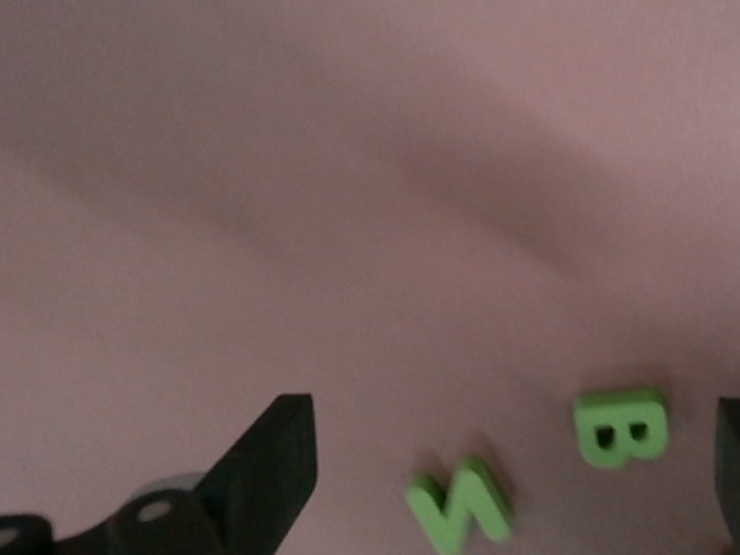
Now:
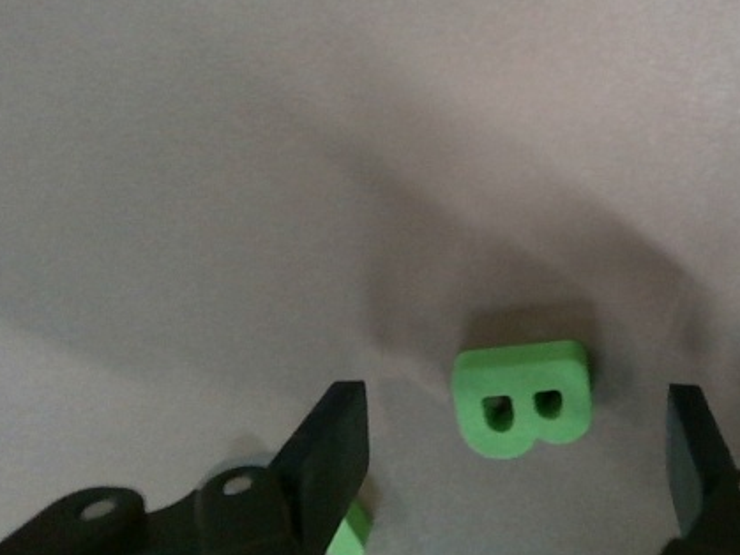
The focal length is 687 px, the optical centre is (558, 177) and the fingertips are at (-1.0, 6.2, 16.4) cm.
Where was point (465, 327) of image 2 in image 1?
[581, 380]
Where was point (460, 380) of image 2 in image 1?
[579, 416]
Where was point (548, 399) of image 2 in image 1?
[639, 428]
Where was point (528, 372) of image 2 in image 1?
[625, 410]
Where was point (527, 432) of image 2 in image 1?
[625, 450]
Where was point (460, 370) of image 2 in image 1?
[578, 409]
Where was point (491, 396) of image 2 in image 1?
[600, 426]
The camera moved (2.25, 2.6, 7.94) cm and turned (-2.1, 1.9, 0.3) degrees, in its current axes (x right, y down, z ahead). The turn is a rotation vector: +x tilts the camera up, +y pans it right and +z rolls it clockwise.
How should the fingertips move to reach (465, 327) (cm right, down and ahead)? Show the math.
Match in image 1: (581, 380)
Lens distortion: small
Corrected for the turn = (581, 380) rotated by (2.1, -1.9, -0.3) degrees = (559, 353)
Shift in x = 559 − 465 = 94 px
Pixels from centre = 559 − 558 = 1 px
Depth = (focal length × move right − pixels from centre × move ahead) ÷ shift = (687 × 2.25 − 1 × 7.94) ÷ 94 = (1545.75 − 7.94) ÷ 94 = 1537.81 ÷ 94 = 16.4 cm
Right of the camera = (x − centre x) × depth ÷ focal length = (465 − 558) × 16.4 ÷ 687 = -2.2 cm
Down from the camera = (y − centre y) × depth ÷ focal length = (327 − 177) × 16.4 ÷ 687 = 3.6 cm
Offset = (right, down, depth) − fingertips = (-2.2, 3.6, 16.4) − (-1.0, 6.2, 16.4) = (-1.2, -2.6, 0.0) cm
Between the fingers? no
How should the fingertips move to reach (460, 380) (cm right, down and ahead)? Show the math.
Match in image 1: (579, 416)
Lens distortion: small
Corrected for the turn = (579, 416) rotated by (2.1, -1.9, -0.3) degrees = (557, 388)
Shift in x = 557 − 460 = 97 px
Pixels from centre = 557 − 558 = -1 px
Depth = (focal length × move right − pixels from centre × move ahead) ÷ shift = (687 × 2.25 − (-1) × 7.94) ÷ 97 = (1545.75 − (-7.94)) ÷ 97 = 1553.69 ÷ 97 = 16.0 cm
Right of the camera = (x − centre x) × depth ÷ focal length = (460 − 558) × 16.0 ÷ 687 = -2.3 cm
Down from the camera = (y − centre y) × depth ÷ focal length = (380 − 177) × 16.0 ÷ 687 = 4.7 cm
Offset = (right, down, depth) − fingertips = (-2.3, 4.7, 16.0) − (-1.0, 6.2, 16.4) = (-1.3, -1.5, -0.4) cm
Between the fingers? maybe
